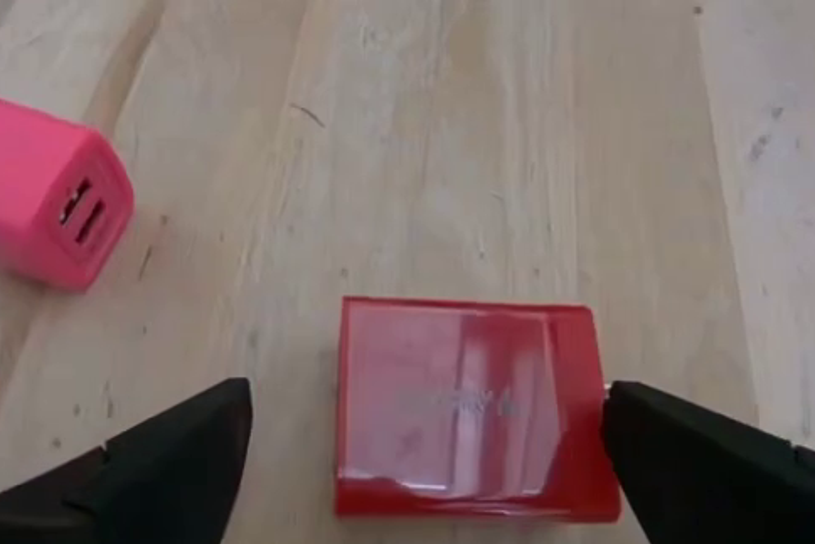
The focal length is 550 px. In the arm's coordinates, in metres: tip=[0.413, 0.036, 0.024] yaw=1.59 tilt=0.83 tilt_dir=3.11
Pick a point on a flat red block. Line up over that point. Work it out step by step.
Flat red block: pixel (470, 428)
Spot straight below the gripper: (423, 400)
Offset right in the image ≈ 0.009 m
Offset up in the image ≈ -0.006 m
Image right, in the arm's axes = (cos(yaw), sin(yaw)) = (cos(1.59), sin(1.59)) = (-0.019, 1.000)
Image up, in the arm's axes = (-sin(yaw), cos(yaw)) = (-1.000, -0.019)
Move = offset right × image right + offset up × image up = 0.009 × (-0.019, 1.000) + (-0.006) × (-1.000, -0.019) = (0.006, 0.009) m
Target = tip + move = (0.413, 0.036) + (0.006, 0.009) = (0.419, 0.045) m
Distance to move = √(0.006² + 0.009²) = 0.011 m
Lined up already (within 0.02 m)? 0.011 < 0.02, so yes
